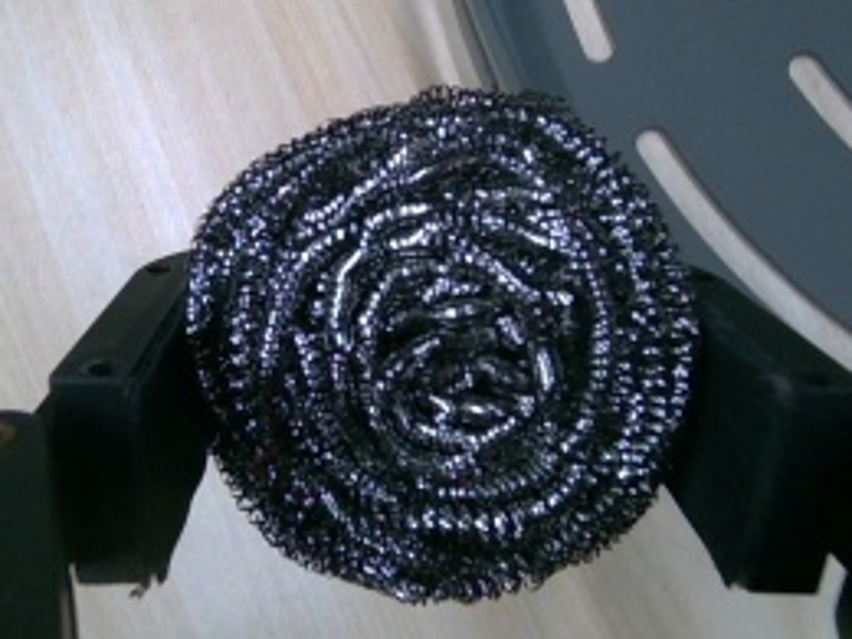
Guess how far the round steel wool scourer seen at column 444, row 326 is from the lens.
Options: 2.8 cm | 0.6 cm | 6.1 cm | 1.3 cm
6.1 cm

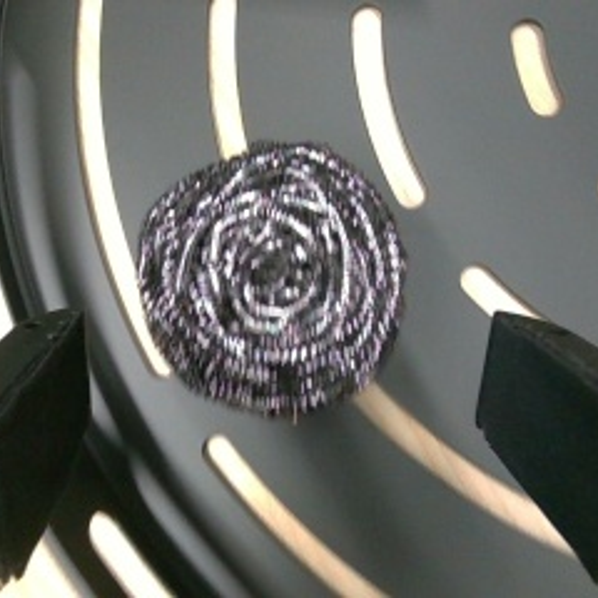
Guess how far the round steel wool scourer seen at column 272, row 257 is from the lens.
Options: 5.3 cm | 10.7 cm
10.7 cm

